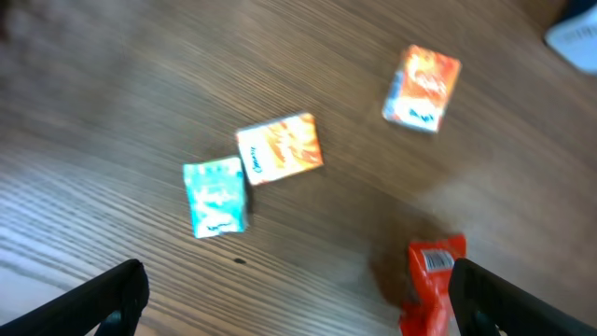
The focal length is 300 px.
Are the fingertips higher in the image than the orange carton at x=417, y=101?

No.

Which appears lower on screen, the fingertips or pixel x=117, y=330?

Pixel x=117, y=330.

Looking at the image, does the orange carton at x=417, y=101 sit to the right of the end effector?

Yes.

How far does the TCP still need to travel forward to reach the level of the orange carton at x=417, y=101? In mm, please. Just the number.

228

